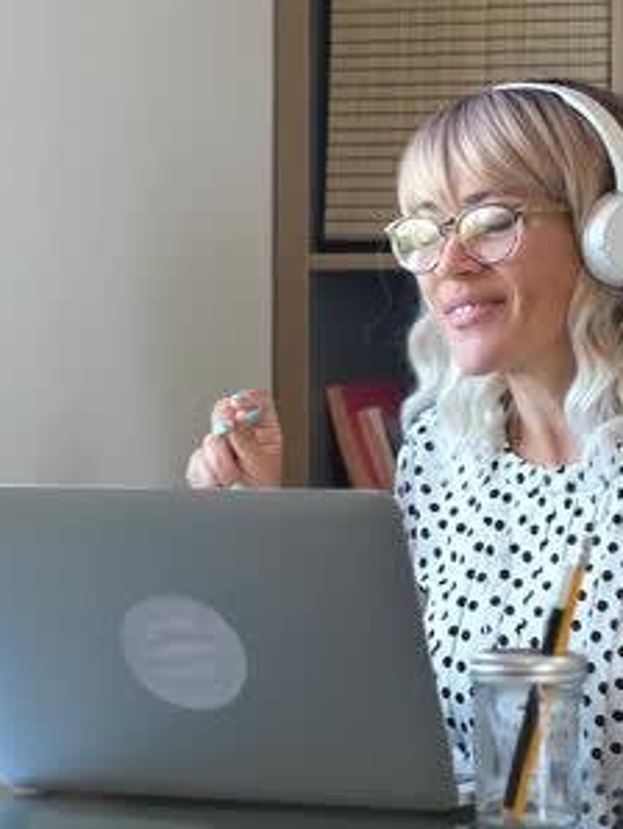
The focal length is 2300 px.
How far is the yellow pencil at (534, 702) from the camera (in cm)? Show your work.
Opposite edges: (586, 541), (514, 816)
Actual size across the line of sight ≈ 17.7 cm
Apparent size = sqrt((586 - 514)^2 + (816 - 541)^2) = 284 px
Depth = focal length * actual size / apparent size = 2300 * 17.7 / 284 = 143.3 cm
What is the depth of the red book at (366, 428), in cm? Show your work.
Opposite edges: (362, 381), (362, 488)
Actual size across the line of sight ≈ 14.1 cm
Apparent size = 488 - 381 = 107 px
Depth = focal length * actual size / apparent size = 2300 * 14.1 / 107 = 303.1 cm
